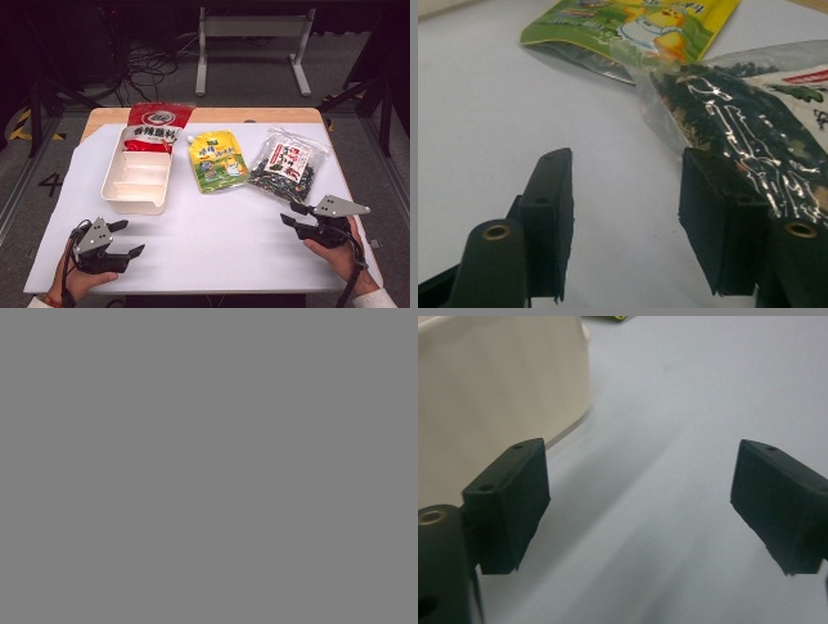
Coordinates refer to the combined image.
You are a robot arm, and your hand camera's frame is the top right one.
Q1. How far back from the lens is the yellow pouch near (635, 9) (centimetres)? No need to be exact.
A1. The yellow pouch near (635, 9) sits about 29 centimetres away.

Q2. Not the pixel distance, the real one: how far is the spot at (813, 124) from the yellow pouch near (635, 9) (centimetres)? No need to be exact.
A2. roughly 17 centimetres

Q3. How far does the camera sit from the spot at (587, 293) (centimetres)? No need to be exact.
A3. 15 centimetres.

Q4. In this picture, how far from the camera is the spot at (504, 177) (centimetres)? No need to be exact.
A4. The depth is 19 centimetres.

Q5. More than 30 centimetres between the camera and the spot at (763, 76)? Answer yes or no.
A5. no

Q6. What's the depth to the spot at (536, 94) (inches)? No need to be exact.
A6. 9 inches.

